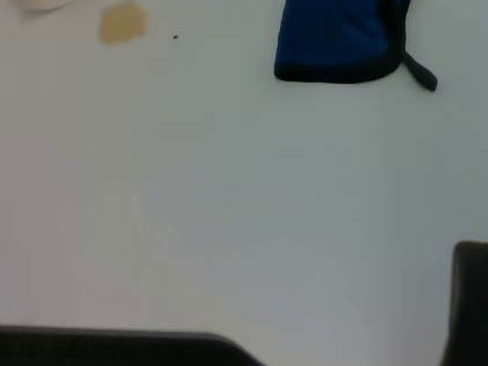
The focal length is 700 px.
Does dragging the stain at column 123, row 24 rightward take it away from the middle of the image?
no
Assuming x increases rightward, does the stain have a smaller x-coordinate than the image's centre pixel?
yes
